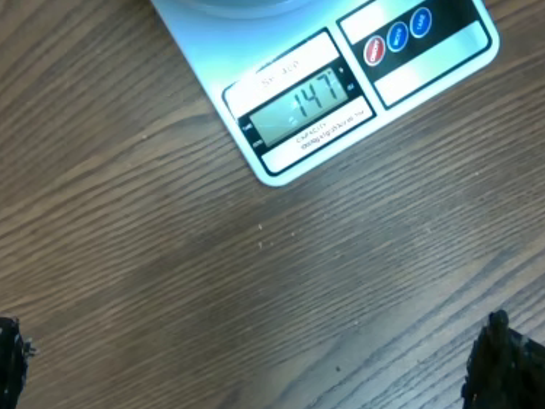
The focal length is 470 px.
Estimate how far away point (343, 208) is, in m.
0.277
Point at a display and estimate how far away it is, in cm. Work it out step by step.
Position in the image: (305, 104)
Opposite edges: (258, 131), (339, 83)
Size in pixels = sqrt((339 - 258)^2 + (131 - 83)^2) = 94 px
Actual size ≈ 5.1 cm
Distance = focal length * actual size / size in pixels = 470 * 5.1 / 94 = 25.5 cm
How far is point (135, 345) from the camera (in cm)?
28.8
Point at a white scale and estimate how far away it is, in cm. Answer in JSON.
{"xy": [313, 73], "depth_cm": 25.7}
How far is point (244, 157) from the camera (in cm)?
28.0
